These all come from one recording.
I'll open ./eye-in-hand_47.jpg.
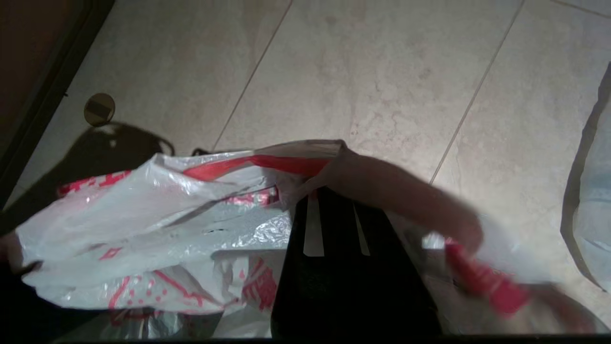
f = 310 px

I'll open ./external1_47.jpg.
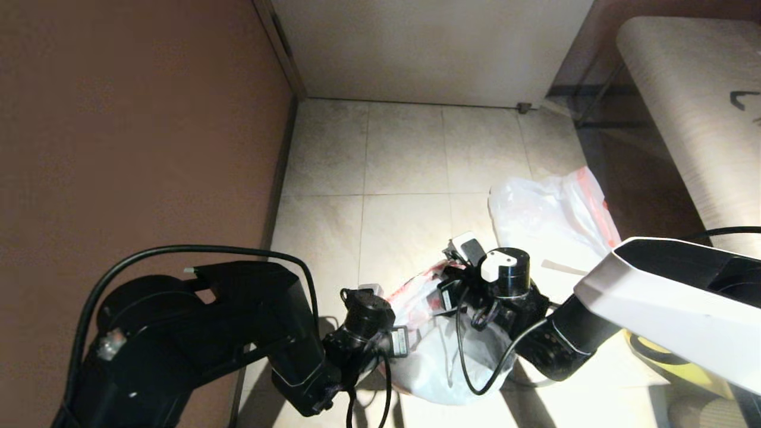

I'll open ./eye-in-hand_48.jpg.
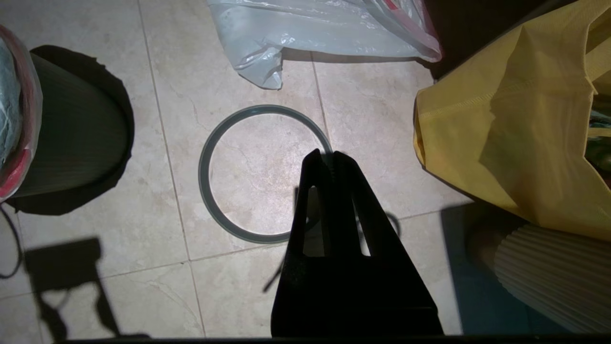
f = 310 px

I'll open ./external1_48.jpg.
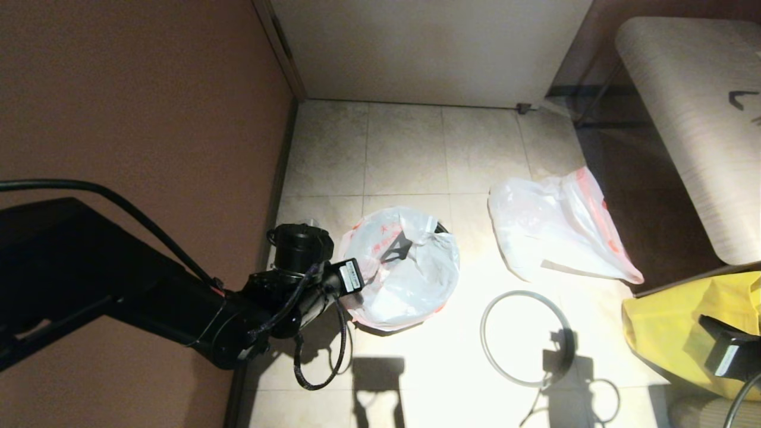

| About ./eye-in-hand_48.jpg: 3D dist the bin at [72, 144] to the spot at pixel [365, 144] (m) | 0.463 |
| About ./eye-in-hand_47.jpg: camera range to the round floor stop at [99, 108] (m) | 0.515 |
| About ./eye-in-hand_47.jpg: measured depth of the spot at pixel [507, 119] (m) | 0.399 |
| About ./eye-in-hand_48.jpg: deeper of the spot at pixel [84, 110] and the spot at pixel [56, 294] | spot at pixel [56, 294] |
